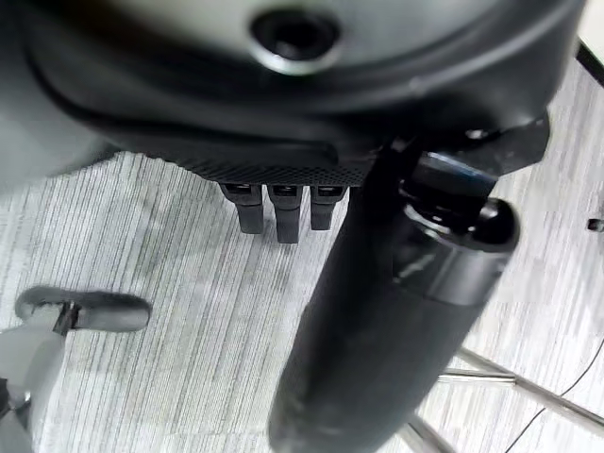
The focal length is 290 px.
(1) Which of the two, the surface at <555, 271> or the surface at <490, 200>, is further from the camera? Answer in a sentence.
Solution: Of the surface at <555, 271> and the surface at <490, 200>, the more distant from the viewpoint is the surface at <555, 271>.
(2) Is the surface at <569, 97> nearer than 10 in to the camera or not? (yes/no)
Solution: No
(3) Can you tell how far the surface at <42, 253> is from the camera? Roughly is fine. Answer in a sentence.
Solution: The distance from the camera to the surface at <42, 253> is 19 in.
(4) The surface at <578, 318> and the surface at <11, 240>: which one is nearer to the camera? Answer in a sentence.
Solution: Out of the surface at <578, 318> and the surface at <11, 240>, closest to the camera is the surface at <11, 240>.
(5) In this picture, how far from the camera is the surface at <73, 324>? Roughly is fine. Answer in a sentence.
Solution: The distance from the camera to the surface at <73, 324> is 19 in.
